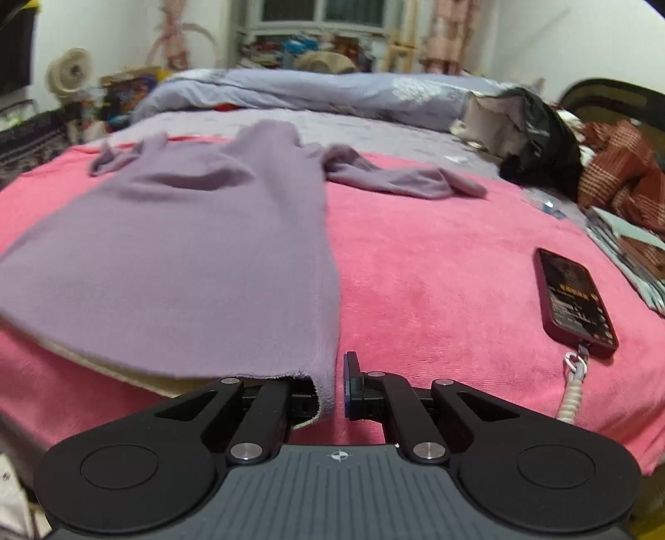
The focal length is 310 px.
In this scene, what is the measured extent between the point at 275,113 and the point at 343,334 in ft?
3.173

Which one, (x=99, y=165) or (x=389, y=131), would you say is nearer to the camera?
(x=99, y=165)

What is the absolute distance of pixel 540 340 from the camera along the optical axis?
0.199 metres

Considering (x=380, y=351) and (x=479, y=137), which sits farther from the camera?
(x=479, y=137)

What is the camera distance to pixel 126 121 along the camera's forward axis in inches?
55.74

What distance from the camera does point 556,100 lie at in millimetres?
1208

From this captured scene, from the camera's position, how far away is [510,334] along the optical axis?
19.9 cm

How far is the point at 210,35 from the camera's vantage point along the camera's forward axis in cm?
174.0

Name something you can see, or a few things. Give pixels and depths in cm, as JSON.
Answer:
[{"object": "black bag", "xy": [540, 145], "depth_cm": 52.0}, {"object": "phone", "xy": [575, 297], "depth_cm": 23.3}]

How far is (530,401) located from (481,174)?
62.2 cm

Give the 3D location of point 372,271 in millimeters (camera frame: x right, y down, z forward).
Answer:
(24, -12, 237)

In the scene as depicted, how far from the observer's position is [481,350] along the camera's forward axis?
186 millimetres

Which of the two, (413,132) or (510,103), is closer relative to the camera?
(510,103)

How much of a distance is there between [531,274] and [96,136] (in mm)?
2094

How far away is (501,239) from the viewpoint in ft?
1.115

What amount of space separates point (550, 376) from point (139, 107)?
1471mm

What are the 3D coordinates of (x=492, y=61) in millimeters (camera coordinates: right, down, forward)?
(1236, -1841, 1797)

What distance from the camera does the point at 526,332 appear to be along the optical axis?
203mm
